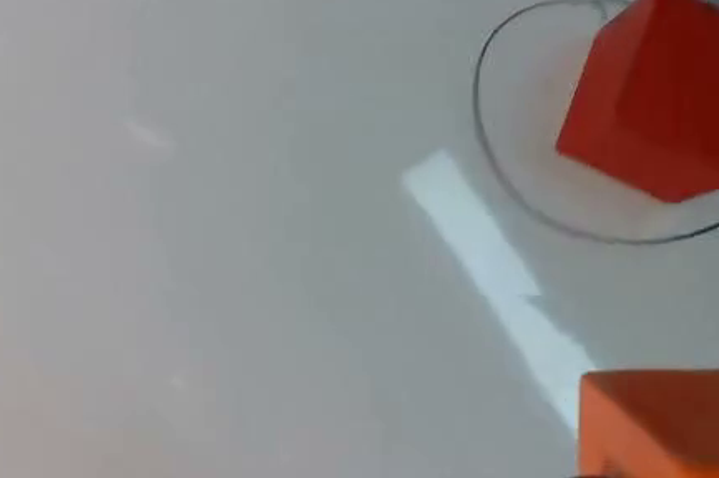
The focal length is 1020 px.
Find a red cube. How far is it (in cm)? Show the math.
Pixel: (678, 80)
Edge pixels: (634, 185), (716, 7)
Span in pixels = sqrt((716 - 634)**2 + (185 - 7)**2) = 196 px
True span ~ 6.6 cm
Distance from the camera = focal length * true span / span in pixels = 1020 * 6.6 / 196 = 34.3 cm
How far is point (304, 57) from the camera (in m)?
0.352
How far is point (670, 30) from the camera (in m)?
0.328
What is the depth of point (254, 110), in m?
0.346
